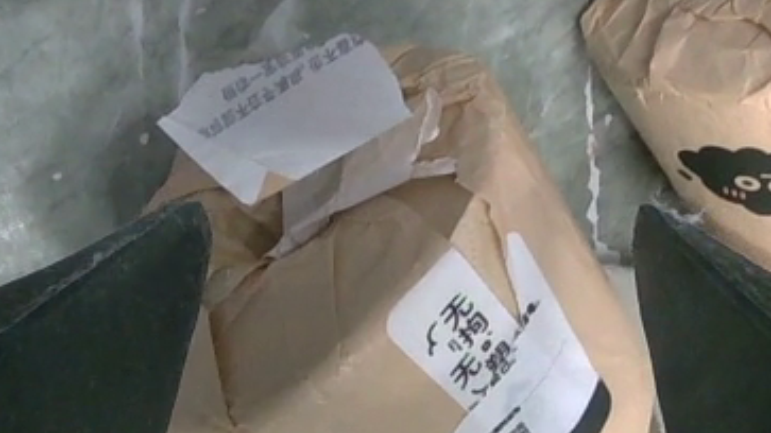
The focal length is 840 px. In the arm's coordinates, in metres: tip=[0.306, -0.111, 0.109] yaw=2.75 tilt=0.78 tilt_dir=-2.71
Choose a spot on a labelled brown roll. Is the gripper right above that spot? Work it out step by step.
Labelled brown roll: pixel (389, 393)
Spot straight below the gripper: (396, 186)
Offset right in the image ≈ -0.011 m
Offset up in the image ≈ -0.035 m
Image right, in the arm's axes = (cos(yaw), sin(yaw)) = (cos(2.75), sin(2.75)) = (-0.924, 0.382)
Image up, in the arm's axes = (-sin(yaw), cos(yaw)) = (-0.382, -0.924)
Move = offset right × image right + offset up × image up = -0.011 × (-0.924, 0.382) + (-0.035) × (-0.382, -0.924) = (0.024, 0.028) m
Goal = tip + move = (0.306, -0.111) + (0.024, 0.028) = (0.330, -0.083) m
Length of the move = √(0.024² + 0.028²) = 0.037 m
Lined up (within 0.02 m)? 0.037 ≥ 0.02, so no
